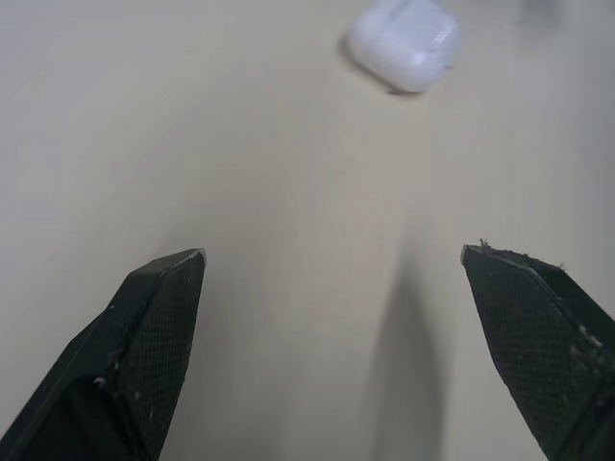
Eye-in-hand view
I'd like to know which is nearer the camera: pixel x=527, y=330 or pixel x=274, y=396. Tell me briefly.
Pixel x=527, y=330 is closest.
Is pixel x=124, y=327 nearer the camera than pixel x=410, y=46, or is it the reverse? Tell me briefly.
Pixel x=124, y=327 is closest.
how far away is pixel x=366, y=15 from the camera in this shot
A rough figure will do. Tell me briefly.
Roughly 17 centimetres from the viewpoint.
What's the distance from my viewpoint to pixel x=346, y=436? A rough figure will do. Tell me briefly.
Depth: 10 centimetres.
